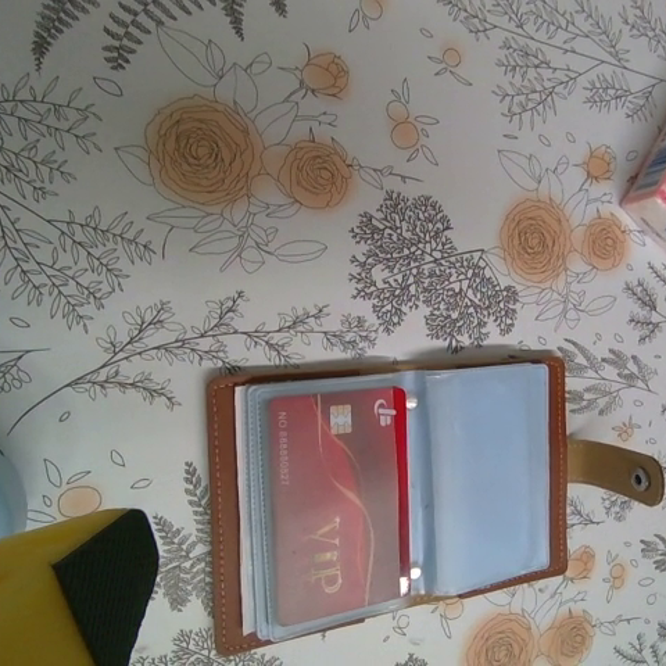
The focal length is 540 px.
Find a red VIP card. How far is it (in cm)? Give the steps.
Position in the image: (340, 548)
Edges: (336, 393), (343, 610)
Apparent span = sqrt((343 - 336)^2 + (610 - 393)^2) = 217 px
Real span: about 8.5 cm
Distance = focal length * real span / apparent span = 540 * 8.5 / 217 = 21.2 cm
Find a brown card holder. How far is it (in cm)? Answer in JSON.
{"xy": [627, 472], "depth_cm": 23.5}
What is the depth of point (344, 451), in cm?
20.6
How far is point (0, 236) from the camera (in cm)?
17.1
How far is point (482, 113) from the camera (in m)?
0.239
